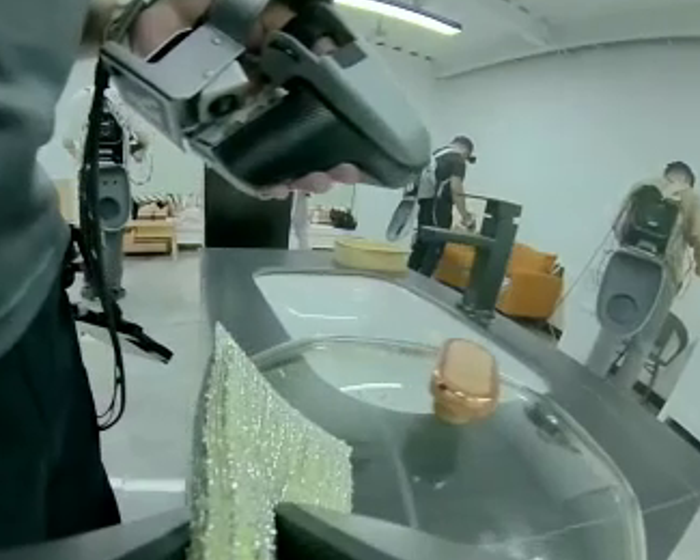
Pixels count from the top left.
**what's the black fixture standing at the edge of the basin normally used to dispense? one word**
Water

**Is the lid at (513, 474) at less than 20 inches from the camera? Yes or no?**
yes

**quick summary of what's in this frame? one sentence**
A gripper holds a sparkly pale green scrubbing cloth by a clear lid with an orange knob on a dark sink counter, with a hand holding a grey device above and people wearing backpack gear in the room behind.

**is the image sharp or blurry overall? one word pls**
Blurry

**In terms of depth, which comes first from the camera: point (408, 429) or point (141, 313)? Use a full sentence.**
Point (408, 429) and point (141, 313) differ in depth, and the closer of them is point (408, 429).

